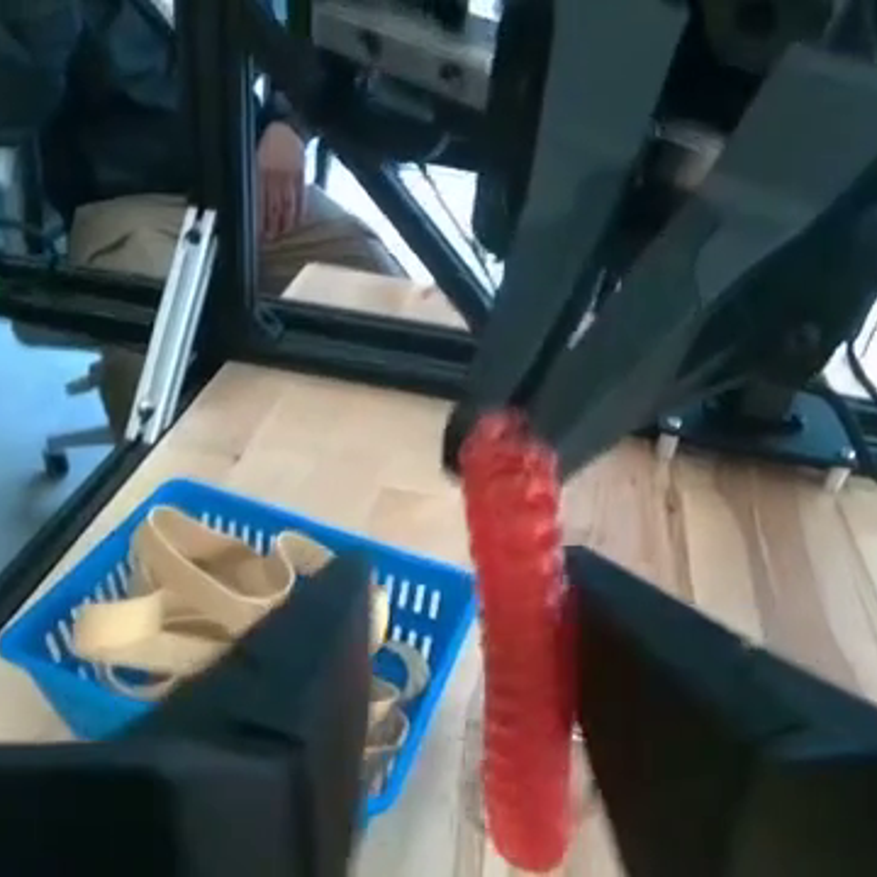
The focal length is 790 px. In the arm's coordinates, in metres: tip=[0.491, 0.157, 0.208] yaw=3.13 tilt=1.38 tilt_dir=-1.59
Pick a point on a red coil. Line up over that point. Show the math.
Red coil: at (522, 646)
Where the gripper would land: (480, 573)
Offset right in the picture: about 0.003 m
Offset up in the picture: about -0.018 m
Picture right, in the arm's axes = (cos(yaw), sin(yaw)) = (cos(3.13), sin(3.13)) = (-1.000, 0.012)
Picture up, in the arm's axes = (-sin(yaw), cos(yaw)) = (-0.012, -1.000)
Move = offset right * picture right + offset up * picture up = 0.003 * (-1.000, 0.012) + (-0.018) * (-0.012, -1.000) = (-0.003, 0.018) m
Target = tip + move = (0.491, 0.157) + (-0.003, 0.018) = (0.488, 0.175) m
Length of the move = sqrt((-0.003)^2 + 0.018^2) = 0.018 m
Lined up before the move (within 0.02 m)? 0.018 < 0.02, so yes
